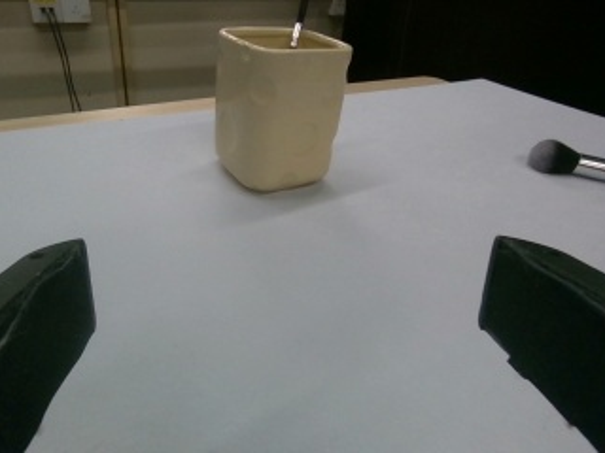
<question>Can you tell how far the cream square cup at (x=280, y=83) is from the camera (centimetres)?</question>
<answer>27.2 cm</answer>
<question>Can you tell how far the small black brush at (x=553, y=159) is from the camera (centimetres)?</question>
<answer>38.7 cm</answer>
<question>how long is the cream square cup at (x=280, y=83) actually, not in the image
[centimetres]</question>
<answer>13.5 cm</answer>
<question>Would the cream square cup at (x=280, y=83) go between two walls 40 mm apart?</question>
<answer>no</answer>
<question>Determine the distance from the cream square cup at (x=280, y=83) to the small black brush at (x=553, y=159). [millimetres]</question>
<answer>294 mm</answer>
